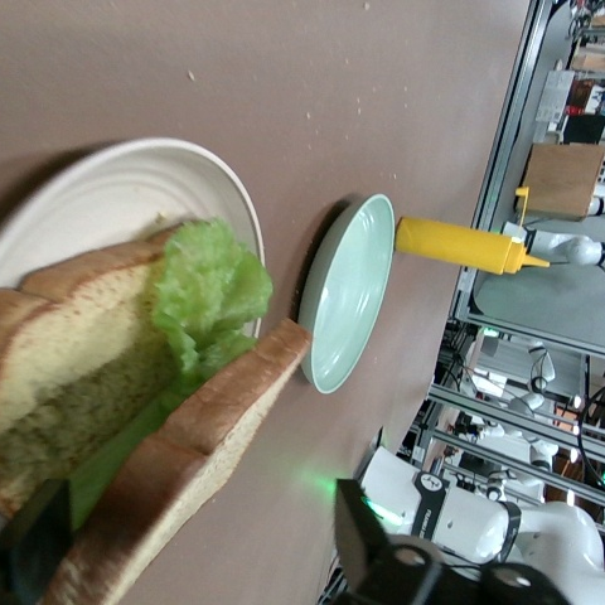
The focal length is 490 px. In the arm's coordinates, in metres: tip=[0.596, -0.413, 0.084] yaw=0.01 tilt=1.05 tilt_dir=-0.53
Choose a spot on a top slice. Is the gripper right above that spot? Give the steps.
Top slice: at (193, 487)
Where the gripper would land: (61, 412)
Gap right in the image ≈ -0.002 m
Gap up in the image ≈ 0.004 m
Image right, in the arm's axes = (cos(yaw), sin(yaw)) = (cos(0.01), sin(0.01)) = (1.000, 0.010)
Image up, in the arm's axes = (-sin(yaw), cos(yaw)) = (-0.010, 1.000)
Move = gap right * image right + gap up * image up = -0.002 * (1.000, 0.010) + 0.004 * (-0.010, 1.000) = (-0.002, 0.004) m
Goal = tip + move = (0.596, -0.413) + (-0.002, 0.004) = (0.594, -0.409) m
Distance to move = sqrt((-0.002)^2 + 0.004^2) = 0.004 m
Lined up (within 0.02 m)? 0.004 < 0.02, so yes
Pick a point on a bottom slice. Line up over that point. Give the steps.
Bottom slice: at (62, 377)
Where the gripper would land: (61, 412)
Gap right in the image ≈ 0.005 m
Gap up in the image ≈ 0.015 m
Image right, in the arm's axes = (cos(yaw), sin(yaw)) = (cos(0.01), sin(0.01)) = (1.000, 0.010)
Image up, in the arm's axes = (-sin(yaw), cos(yaw)) = (-0.010, 1.000)
Move = gap right * image right + gap up * image up = 0.005 * (1.000, 0.010) + 0.015 * (-0.010, 1.000) = (0.005, 0.015) m
Goal = tip + move = (0.596, -0.413) + (0.005, 0.015) = (0.601, -0.398) m
Distance to move = sqrt(0.005^2 + 0.015^2) = 0.016 m
Lined up before the move (within 0.02 m)? 0.016 < 0.02, so yes
